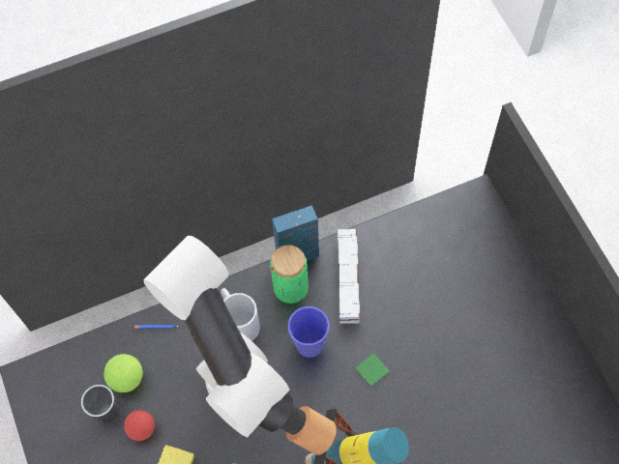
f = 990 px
Distance of the spot at pixel (235, 267) from camera < 670 cm? (Y/N)
Y.
Check: the tile at (372, 369) nearer than 300 cm to camera? (Y/N)
Y.
Find the distance between the tile at (372, 369) and the cup at (309, 330). Round it.
Approx. 16 cm.
what is distance of the cup at (309, 330) to the camera
Round it.
Approx. 210 cm.
